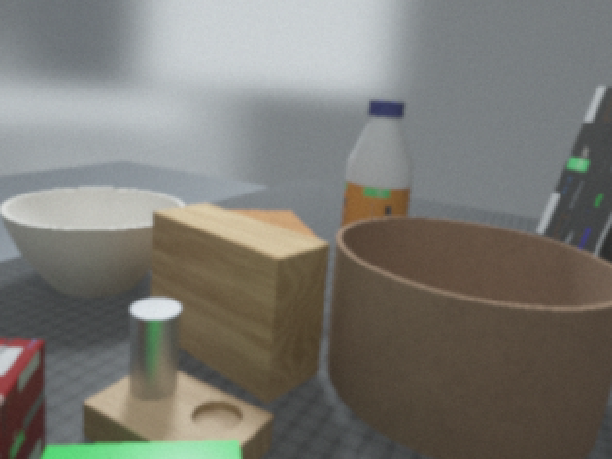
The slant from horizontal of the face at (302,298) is 90°.
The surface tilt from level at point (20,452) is 90°.
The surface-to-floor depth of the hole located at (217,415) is 6 millimeters.
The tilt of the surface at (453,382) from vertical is 1°.
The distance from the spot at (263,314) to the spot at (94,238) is 155 millimeters.
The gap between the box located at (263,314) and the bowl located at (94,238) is 31 millimeters.
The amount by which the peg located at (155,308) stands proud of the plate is 44 millimeters.
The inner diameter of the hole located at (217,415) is 25 millimeters.
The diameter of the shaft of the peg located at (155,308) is 25 millimeters.
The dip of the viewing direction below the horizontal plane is 16°.
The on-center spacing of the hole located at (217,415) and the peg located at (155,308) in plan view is 42 millimeters.
